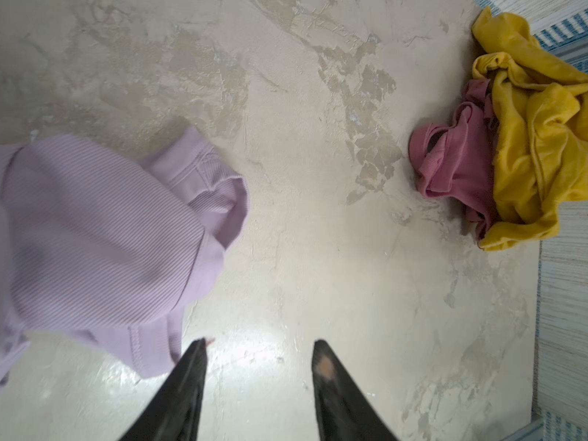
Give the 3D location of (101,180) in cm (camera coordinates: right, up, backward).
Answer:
(-11.2, 2.2, -12.9)

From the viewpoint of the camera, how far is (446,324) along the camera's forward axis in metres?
0.42

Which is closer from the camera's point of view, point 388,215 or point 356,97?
point 356,97

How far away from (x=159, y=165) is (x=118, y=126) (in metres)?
0.04

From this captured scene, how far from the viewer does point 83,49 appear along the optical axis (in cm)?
16.2

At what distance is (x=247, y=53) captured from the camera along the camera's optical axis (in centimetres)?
23.3

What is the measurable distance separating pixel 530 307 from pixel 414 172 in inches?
16.99

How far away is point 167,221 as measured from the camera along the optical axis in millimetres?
145

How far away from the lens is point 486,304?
1.581ft

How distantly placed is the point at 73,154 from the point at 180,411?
137 mm

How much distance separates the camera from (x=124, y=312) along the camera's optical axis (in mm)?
118

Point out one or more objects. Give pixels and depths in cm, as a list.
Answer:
- pale lilac-pink ribbed cloth [80, 213]: 12.2 cm

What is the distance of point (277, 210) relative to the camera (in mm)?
254

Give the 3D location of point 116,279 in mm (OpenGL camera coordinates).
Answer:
(-93, -29, -118)

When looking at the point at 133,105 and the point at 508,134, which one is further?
the point at 508,134

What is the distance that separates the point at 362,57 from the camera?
12.35 inches

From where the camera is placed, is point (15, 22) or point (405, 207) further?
point (405, 207)
